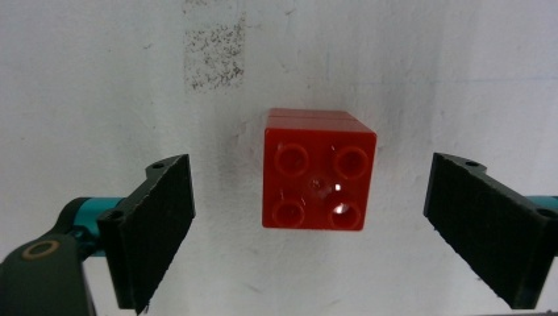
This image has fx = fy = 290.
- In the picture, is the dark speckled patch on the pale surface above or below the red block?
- Above
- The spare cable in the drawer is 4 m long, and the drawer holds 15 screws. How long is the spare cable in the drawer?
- The spare cable is 4 m long.
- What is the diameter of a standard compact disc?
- 12 cm
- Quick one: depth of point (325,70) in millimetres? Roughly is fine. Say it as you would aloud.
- One hundred fourteen millimetres
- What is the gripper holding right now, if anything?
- Nothing
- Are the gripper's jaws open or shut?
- The gripper's jaws are open.
